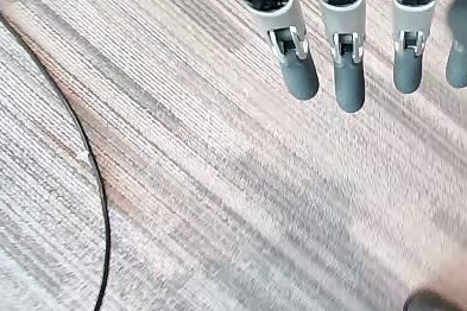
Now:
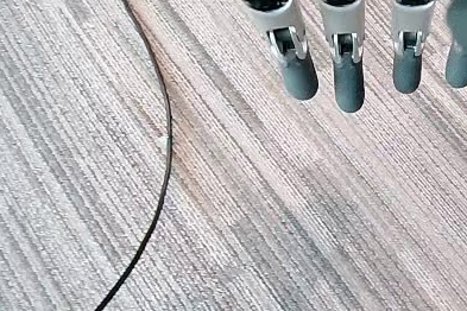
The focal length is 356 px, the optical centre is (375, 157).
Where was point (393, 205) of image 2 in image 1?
[337, 181]
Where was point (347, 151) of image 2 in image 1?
[279, 134]
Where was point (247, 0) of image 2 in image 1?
on the gripper
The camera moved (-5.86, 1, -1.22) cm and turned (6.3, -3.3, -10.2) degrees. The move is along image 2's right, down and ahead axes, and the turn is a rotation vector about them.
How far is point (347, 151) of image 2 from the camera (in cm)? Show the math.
Match in image 1: (279, 134)
Lens distortion: small
With the camera's turn undone = (279, 134) rotated by (-6.3, 3.3, 10.2) degrees = (303, 158)
Parallax in x = 303 - 347 = -44 px
Pixels from centre = 303 - 375 = -72 px
Depth = (focal length × move right - pixels from centre × move ahead) / parallax = (356 × (-5.86) - (-72) × (-1.22)) / (-44) = (-2086.16 - 87.84) / (-44) = -2174 / (-44) = 49.4 cm
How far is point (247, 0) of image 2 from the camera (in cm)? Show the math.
Match in image 1: it moves with the camera, so can't triangulate
Depth ≈ 10.3 cm
